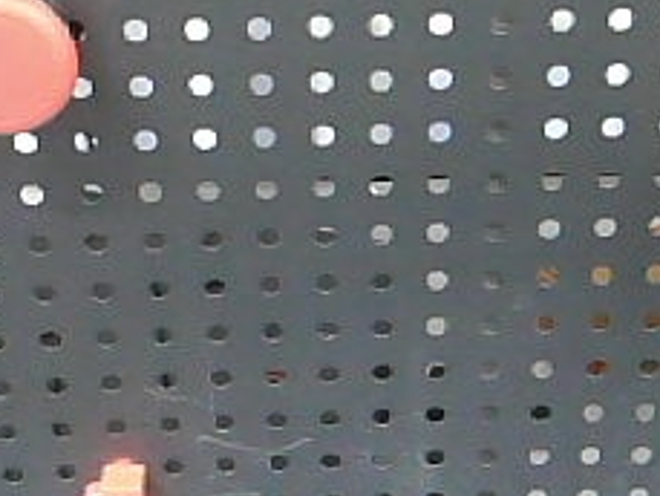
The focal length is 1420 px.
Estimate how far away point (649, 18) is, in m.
0.370
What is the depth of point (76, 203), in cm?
38.6
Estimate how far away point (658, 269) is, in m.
0.406
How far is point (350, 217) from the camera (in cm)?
39.5
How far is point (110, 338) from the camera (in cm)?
40.6
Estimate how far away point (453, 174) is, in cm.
39.0
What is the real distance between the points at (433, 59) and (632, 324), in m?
0.102
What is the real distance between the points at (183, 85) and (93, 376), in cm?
9.6
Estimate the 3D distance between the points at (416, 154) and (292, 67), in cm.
4.2
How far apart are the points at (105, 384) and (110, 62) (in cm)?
10.1
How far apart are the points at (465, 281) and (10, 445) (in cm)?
14.4
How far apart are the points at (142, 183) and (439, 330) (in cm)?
9.6
